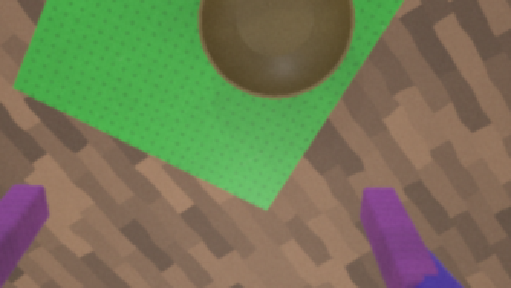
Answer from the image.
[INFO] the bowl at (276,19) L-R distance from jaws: Right by 4cm
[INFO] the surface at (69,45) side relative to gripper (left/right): Left
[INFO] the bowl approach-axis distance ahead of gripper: 29cm
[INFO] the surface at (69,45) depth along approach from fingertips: 30cm
